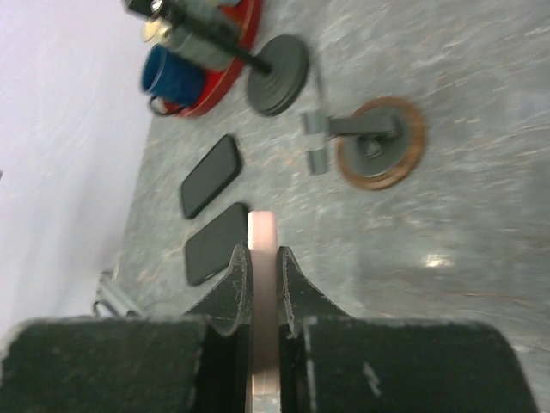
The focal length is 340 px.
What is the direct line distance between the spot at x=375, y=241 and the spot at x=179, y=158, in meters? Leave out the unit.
0.434

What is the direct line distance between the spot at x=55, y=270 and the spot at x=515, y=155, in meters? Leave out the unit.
0.854

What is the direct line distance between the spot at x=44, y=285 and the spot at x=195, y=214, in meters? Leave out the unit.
0.457

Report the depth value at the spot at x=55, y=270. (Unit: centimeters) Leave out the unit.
74.6

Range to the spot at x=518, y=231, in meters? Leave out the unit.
0.236

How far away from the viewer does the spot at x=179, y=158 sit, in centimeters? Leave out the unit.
62.9

